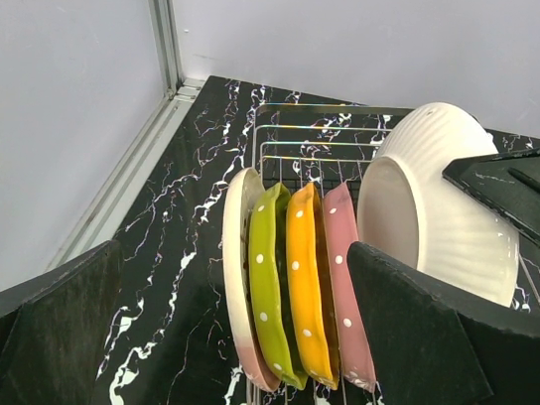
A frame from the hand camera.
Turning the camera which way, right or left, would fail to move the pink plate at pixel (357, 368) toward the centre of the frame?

left

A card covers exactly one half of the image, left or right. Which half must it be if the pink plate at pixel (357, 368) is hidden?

right

